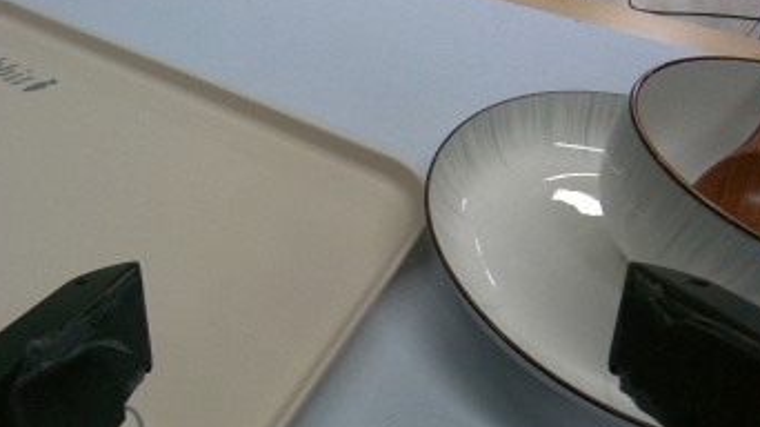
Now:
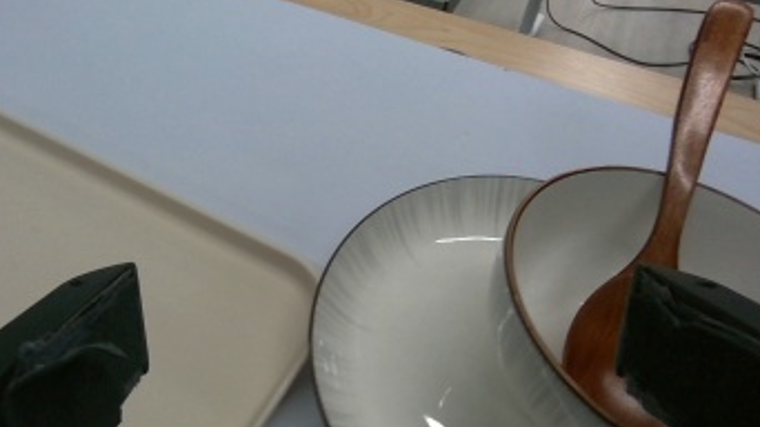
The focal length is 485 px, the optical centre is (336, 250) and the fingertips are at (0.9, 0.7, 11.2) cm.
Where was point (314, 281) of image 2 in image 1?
[417, 176]
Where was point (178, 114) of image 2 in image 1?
[267, 46]
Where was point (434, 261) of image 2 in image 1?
[527, 170]
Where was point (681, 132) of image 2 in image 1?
out of view
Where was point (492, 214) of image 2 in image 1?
[582, 127]
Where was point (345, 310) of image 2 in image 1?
[450, 200]
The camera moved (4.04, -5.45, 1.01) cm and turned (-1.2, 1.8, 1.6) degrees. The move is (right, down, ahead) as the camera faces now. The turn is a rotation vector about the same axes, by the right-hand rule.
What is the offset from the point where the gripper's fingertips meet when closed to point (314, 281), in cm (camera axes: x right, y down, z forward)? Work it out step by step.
Same point in image 1: (417, 176)
Lens distortion: small
With the camera's turn undone = (417, 176) rotated by (1.2, -1.8, -1.6) degrees = (399, 164)
Shift in y = 164 − 281 = -117 px
Pixels from centre = 164 − 250 = -86 px
Depth = (focal length × move down − pixels from centre × move ahead) / shift = (485 × (-5.45) − (-86) × 1.01) / (-117) = (-2643.25 − (-86.86)) / (-117) = -2556.39 / (-117) = 21.8 cm
Right of the camera = (x − centre x) × depth / focal length = (314 − 336) × 21.8 / 485 = -1.0 cm
Down from the camera = (y − centre y) × depth / focal length = (281 − 250) × 21.8 / 485 = 1.4 cm
Offset = (right, down, depth) − fingertips = (-1.0, 1.4, 21.8) − (0.9, 0.7, 11.2) = (-1.9, 0.7, 10.6) cm
Would the fingertips close on that exact spot? no
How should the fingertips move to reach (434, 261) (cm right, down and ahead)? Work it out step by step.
Same point in image 1: (527, 170)
Lens distortion: small
With the camera's turn undone = (527, 170) rotated by (1.2, -1.8, -1.6) degrees = (508, 155)
Shift in y = 155 − 261 = -106 px
Pixels from centre = 155 − 250 = -95 px
Depth = (focal length × move down − pixels from centre × move ahead) / shift = (485 × (-5.45) − (-95) × 1.01) / (-106) = (-2643.25 − (-95.95)) / (-106) = -2547.3 / (-106) = 24.0 cm
Right of the camera = (x − centre x) × depth / focal length = (434 − 336) × 24.0 / 485 = 4.8 cm
Down from the camera = (y − centre y) × depth / focal length = (261 − 250) × 24.0 / 485 = 0.5 cm
Offset = (right, down, depth) − fingertips = (4.8, 0.5, 24.0) − (0.9, 0.7, 11.2) = (3.9, -0.2, 12.8) cm
Would the fingertips close on that exact spot? no
